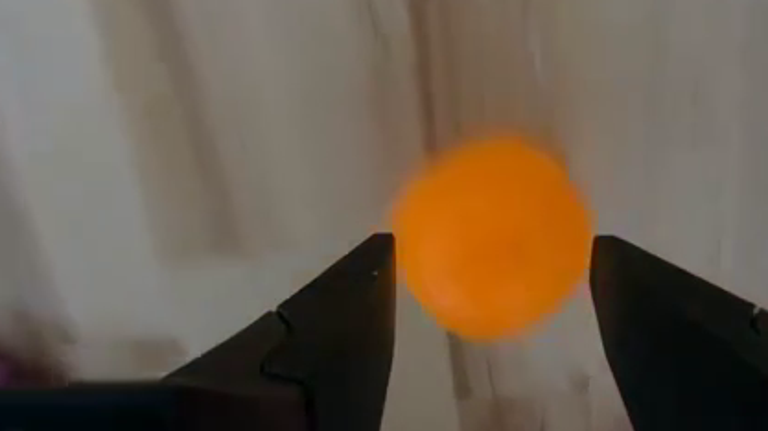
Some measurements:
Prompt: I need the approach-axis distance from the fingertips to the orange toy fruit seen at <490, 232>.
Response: 1.4 inches

